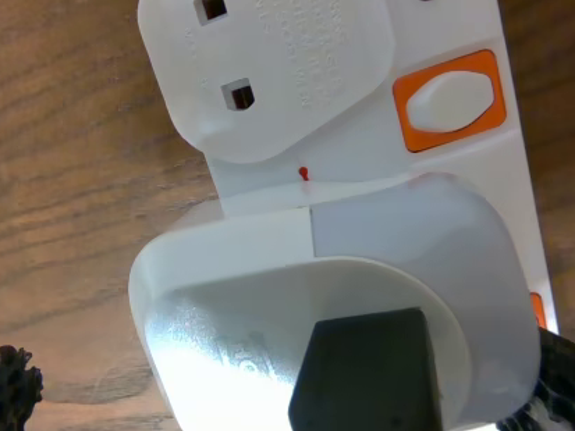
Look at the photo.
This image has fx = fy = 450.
Operator: Relative to the gripper, how far over to the left or right is the orange switch at pixel column 481, row 64? No need to be exact.
Robot: 5 centimeters to the right
Operator: In this picture, how far from the camera is the white adapter at pixel column 329, row 54? No need to be exact.
Robot: About 9 centimeters
Operator: what in-plane offset gets the end effector aligned with the white adapter at pixel column 329, row 54 in the wrist cam view
No need to be exact.
Robot: 2 centimeters to the right / 6 centimeters up
Operator: For alignment with the orange switch at pixel column 481, row 64, how much vertical motion in the tool frame does the gripper need? No need to be exact.
Robot: 6 centimeters up
Operator: Estimate depth: the orange switch at pixel column 481, row 64. No need to be exact.
Robot: About 9 centimeters
